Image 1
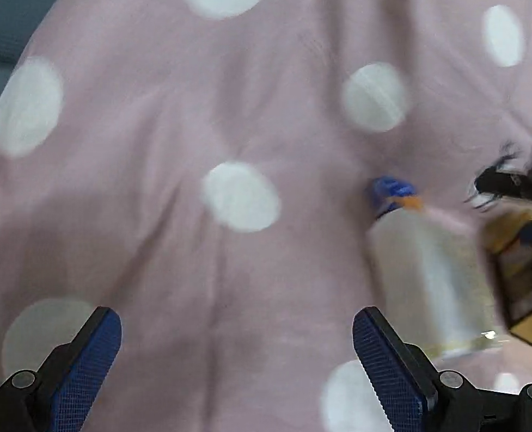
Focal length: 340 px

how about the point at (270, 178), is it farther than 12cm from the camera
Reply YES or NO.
YES
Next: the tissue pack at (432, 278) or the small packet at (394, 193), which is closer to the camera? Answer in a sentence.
I'd say the tissue pack.
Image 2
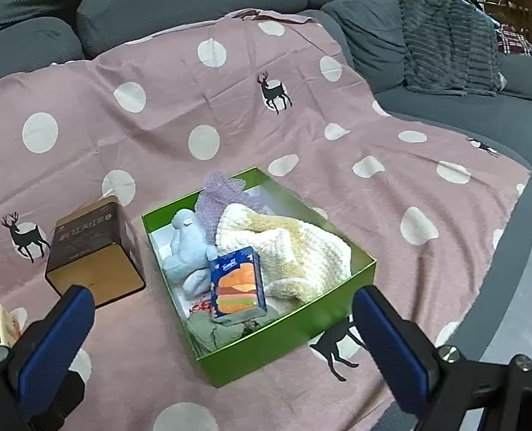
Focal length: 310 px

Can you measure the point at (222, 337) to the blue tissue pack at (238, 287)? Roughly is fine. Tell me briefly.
Somewhere around 5cm.
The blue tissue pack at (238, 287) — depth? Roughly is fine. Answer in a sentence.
I'd say 30cm.
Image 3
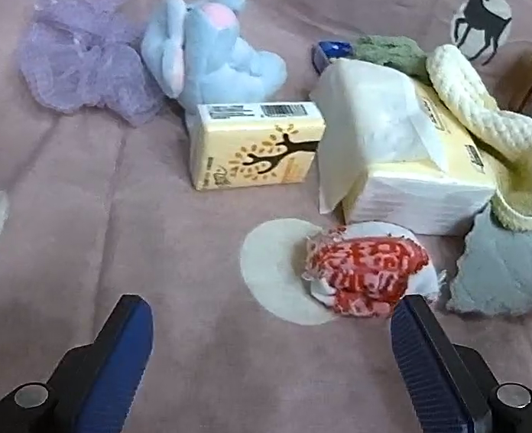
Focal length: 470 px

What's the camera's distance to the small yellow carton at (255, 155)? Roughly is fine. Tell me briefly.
About 28cm.
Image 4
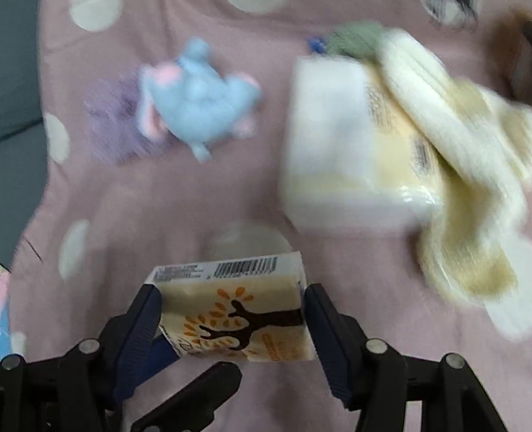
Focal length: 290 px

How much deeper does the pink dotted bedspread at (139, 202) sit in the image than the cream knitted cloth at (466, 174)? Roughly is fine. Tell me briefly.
Estimated 12cm.
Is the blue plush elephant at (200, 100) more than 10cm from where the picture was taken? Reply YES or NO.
YES
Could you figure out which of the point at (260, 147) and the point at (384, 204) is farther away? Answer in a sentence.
The point at (260, 147) sits farther back.
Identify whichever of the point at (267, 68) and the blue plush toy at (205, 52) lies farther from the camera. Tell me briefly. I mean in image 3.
The point at (267, 68), by depth.
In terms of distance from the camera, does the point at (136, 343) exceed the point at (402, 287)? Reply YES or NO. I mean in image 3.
NO
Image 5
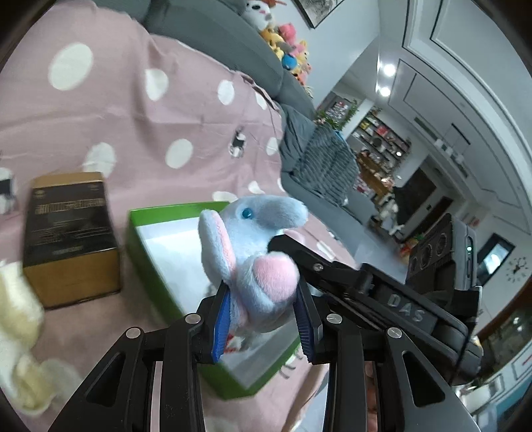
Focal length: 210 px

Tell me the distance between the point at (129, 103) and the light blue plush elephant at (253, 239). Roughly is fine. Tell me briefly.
About 34cm apart.
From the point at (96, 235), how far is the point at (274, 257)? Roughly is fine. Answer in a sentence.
It comes to 18cm.
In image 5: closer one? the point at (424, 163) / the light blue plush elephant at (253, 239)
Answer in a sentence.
The light blue plush elephant at (253, 239) is closer.
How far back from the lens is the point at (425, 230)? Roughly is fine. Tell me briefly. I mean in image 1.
25cm or so.
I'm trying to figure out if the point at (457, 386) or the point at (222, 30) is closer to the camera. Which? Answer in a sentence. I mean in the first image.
The closer one is the point at (457, 386).
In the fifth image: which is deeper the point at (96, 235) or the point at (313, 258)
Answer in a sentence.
It's the point at (96, 235).
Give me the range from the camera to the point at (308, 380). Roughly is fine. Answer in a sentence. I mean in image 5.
That's 28cm.
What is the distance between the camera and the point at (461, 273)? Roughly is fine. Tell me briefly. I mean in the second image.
Around 34cm.
